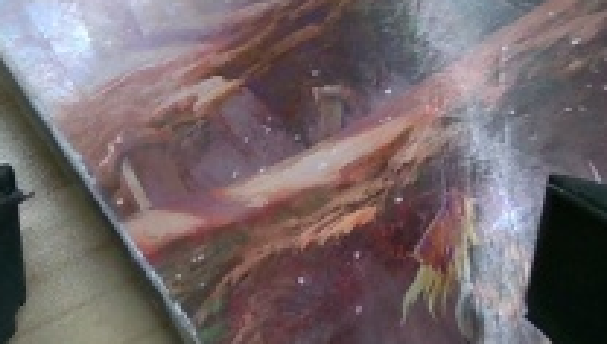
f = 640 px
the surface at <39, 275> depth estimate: 9.7 centimetres.
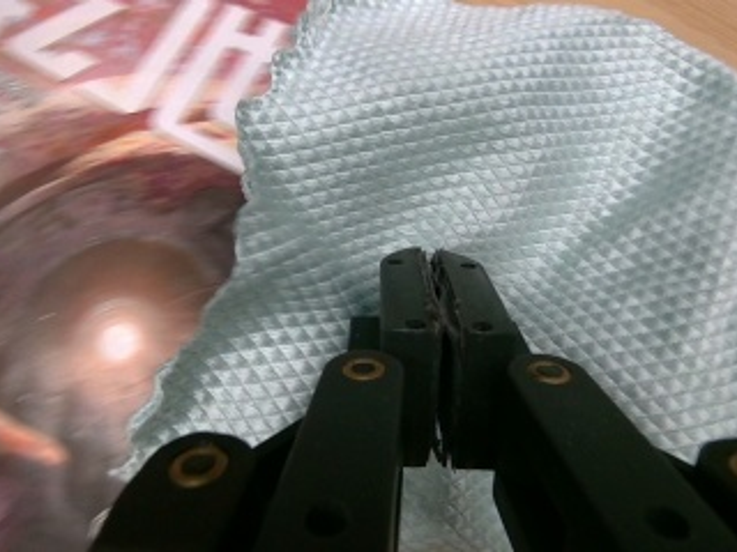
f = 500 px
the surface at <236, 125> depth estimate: 12.6 centimetres.
